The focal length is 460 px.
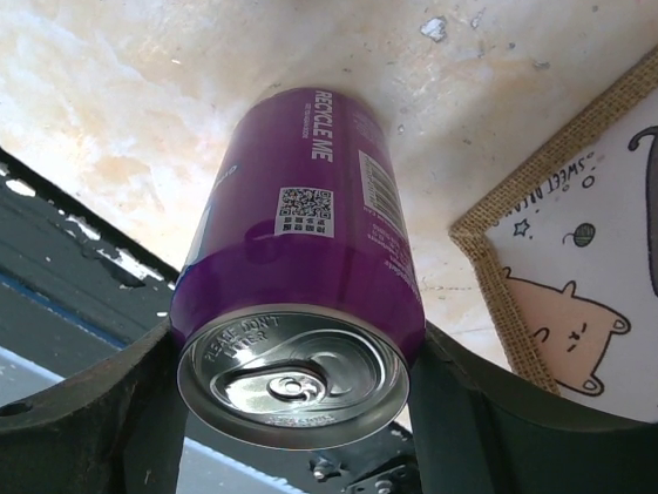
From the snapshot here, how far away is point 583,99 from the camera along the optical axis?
181 millimetres

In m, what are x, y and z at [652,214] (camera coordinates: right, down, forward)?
(0.105, -0.011, 0.151)

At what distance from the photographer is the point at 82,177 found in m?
0.20

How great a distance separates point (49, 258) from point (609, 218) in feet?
0.83

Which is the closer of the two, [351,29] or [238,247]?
[238,247]

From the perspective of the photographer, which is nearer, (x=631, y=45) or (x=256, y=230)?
(x=256, y=230)

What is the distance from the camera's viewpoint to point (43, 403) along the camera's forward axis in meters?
0.07

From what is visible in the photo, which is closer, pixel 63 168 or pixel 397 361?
pixel 397 361

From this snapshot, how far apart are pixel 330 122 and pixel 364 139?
0.042ft

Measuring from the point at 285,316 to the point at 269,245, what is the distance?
0.02 m

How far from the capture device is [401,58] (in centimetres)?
17.1

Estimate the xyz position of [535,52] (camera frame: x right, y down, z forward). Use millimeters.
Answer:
(76, -71, 170)

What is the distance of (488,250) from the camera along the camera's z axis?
0.21 meters

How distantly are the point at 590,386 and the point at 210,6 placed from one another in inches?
6.98

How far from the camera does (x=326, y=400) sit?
0.243 ft

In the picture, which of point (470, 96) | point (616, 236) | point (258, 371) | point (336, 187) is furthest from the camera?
point (470, 96)

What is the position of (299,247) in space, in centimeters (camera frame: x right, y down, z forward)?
(-0.6, 0.0, 9.9)

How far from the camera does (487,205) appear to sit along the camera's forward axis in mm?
210

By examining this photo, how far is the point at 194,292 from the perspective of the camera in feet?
0.33

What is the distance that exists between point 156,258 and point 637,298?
0.21 m

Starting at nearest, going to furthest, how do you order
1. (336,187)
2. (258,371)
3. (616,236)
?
(258,371)
(336,187)
(616,236)

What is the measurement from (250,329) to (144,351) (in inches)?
0.98

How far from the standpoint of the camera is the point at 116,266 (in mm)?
235
